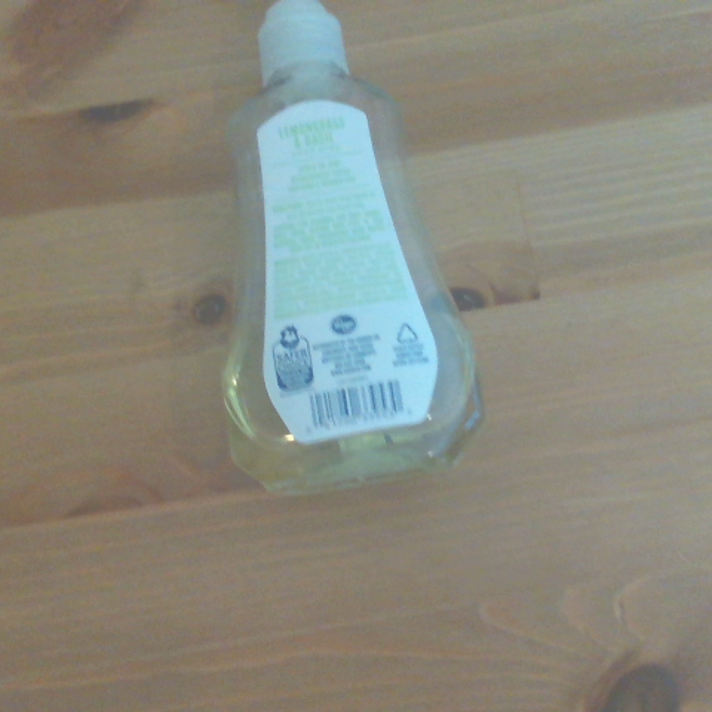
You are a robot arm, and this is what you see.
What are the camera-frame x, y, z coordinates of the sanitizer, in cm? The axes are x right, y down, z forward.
(-1.0, 0.6, 25.5)
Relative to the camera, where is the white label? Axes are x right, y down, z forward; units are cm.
(-1.1, -0.8, 25.8)
